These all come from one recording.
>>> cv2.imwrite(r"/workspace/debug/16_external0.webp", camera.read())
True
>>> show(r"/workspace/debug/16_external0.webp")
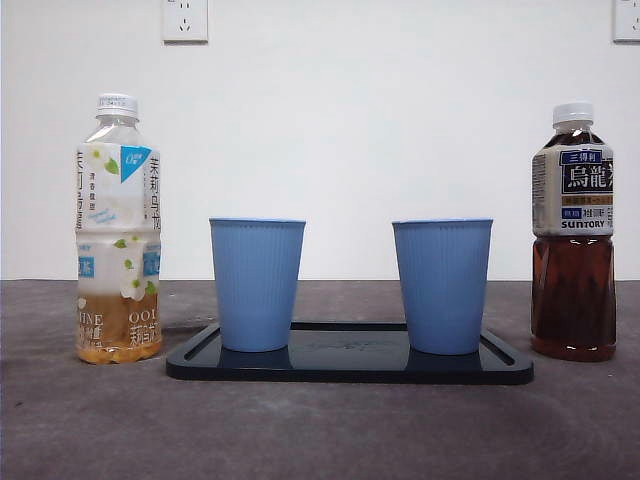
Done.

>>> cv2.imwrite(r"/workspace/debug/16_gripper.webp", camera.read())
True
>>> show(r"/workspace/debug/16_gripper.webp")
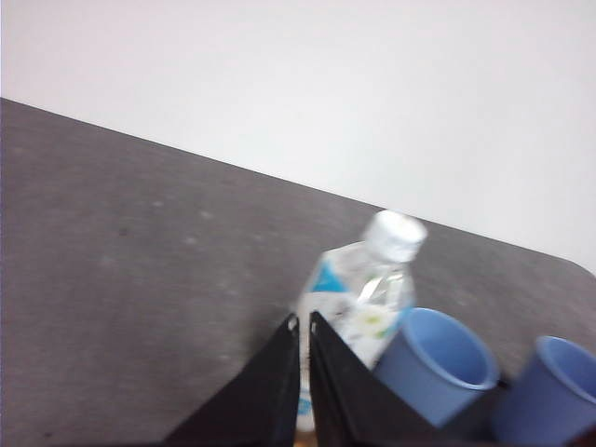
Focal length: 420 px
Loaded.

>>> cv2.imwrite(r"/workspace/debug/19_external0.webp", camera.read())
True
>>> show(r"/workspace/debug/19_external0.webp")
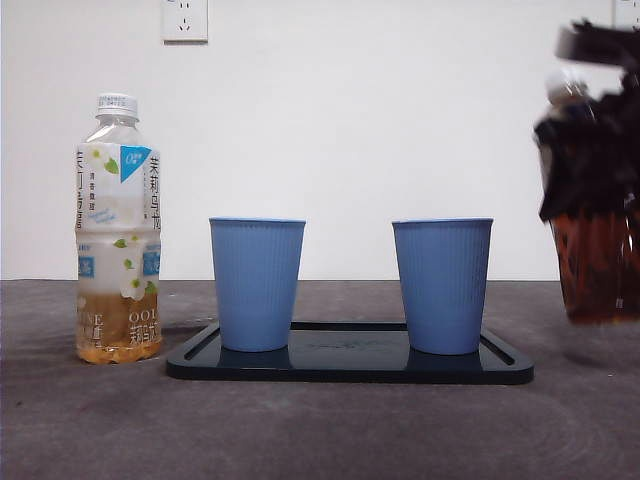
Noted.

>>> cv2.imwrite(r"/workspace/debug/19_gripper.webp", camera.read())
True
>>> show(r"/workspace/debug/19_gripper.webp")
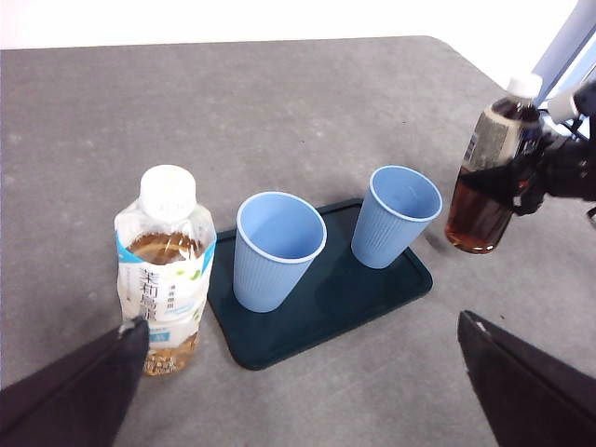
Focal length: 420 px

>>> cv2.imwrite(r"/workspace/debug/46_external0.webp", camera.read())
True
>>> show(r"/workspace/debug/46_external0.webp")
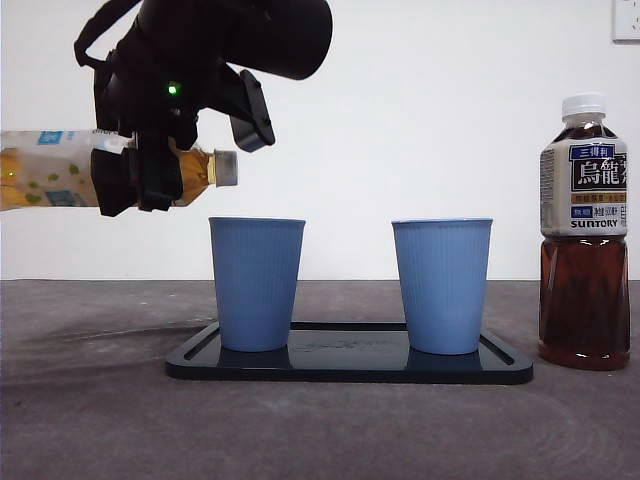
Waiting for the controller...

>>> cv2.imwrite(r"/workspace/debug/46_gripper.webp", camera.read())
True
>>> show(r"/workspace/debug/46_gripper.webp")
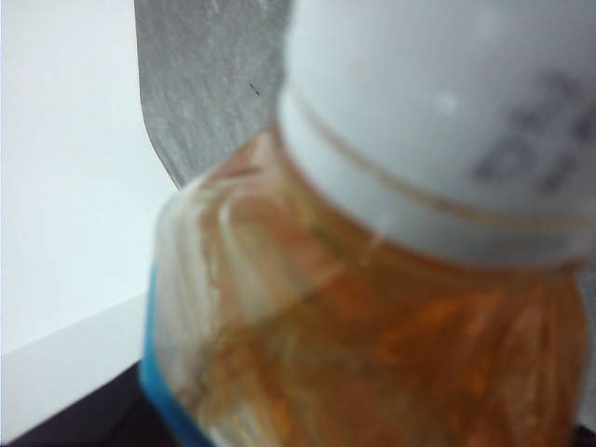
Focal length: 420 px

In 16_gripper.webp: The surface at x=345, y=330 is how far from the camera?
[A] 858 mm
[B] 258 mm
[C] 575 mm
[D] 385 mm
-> [B] 258 mm
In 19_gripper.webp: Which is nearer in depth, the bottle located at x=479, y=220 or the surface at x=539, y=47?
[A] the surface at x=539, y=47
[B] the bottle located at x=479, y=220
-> [B] the bottle located at x=479, y=220
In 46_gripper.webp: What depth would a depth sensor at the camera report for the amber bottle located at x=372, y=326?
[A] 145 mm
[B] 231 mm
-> [A] 145 mm
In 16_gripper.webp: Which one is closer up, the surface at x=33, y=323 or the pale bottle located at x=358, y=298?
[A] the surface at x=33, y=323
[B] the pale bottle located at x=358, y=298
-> [B] the pale bottle located at x=358, y=298
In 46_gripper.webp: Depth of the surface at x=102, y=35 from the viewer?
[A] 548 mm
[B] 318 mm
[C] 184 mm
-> [A] 548 mm
